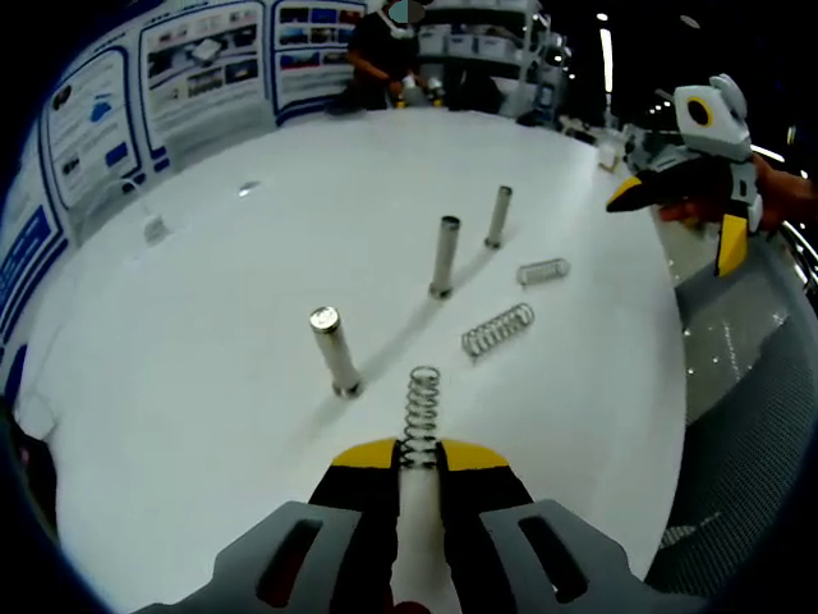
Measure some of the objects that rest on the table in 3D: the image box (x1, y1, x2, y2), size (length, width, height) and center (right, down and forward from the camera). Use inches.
- metal pin: [309, 307, 363, 398]; [0.6, 0.4, 2.3]; [-1.2, 1.0, 4.6] in

